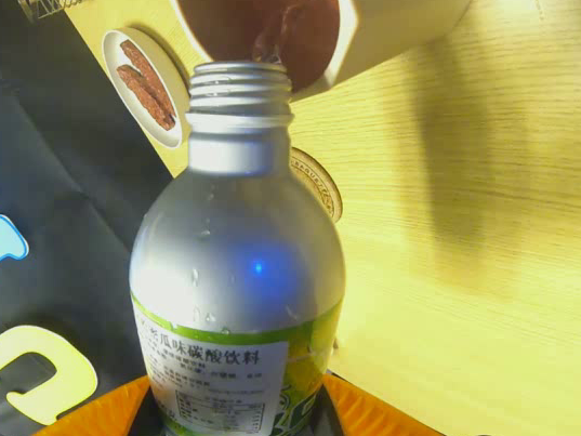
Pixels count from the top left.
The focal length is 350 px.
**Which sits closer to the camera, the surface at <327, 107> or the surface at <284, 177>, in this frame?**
the surface at <284, 177>

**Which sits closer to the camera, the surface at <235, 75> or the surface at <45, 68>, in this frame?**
the surface at <235, 75>

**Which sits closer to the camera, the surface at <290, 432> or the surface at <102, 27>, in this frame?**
the surface at <290, 432>

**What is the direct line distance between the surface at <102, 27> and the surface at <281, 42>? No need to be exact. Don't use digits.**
forty-eight centimetres

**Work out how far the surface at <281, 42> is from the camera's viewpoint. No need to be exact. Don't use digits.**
fifteen centimetres

